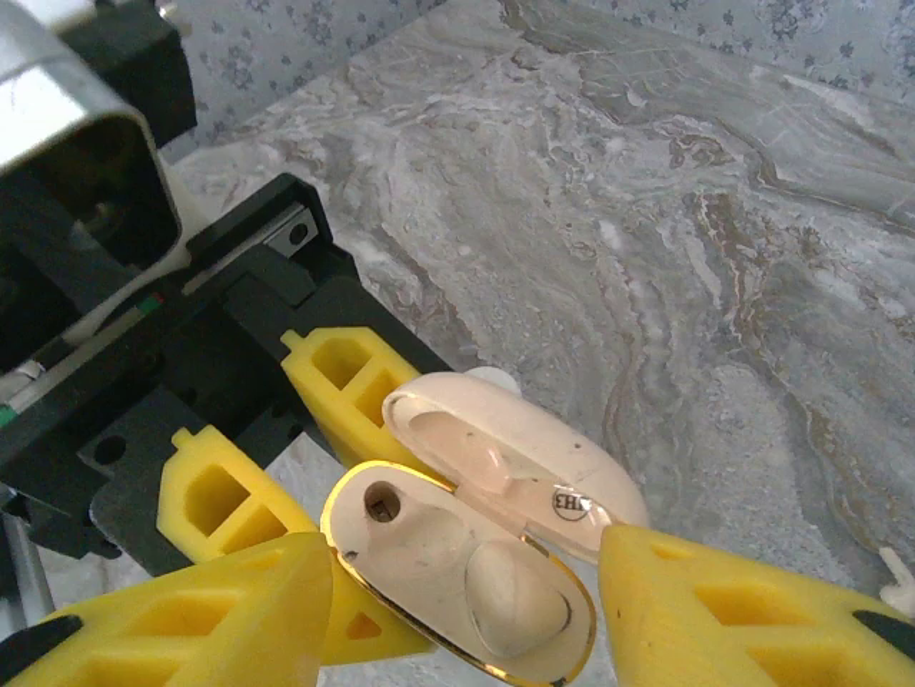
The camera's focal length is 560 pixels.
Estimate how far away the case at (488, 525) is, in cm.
9.1
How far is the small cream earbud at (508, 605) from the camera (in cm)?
8.8
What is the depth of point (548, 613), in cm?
9.1
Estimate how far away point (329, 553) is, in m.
0.093
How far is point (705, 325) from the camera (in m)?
0.368
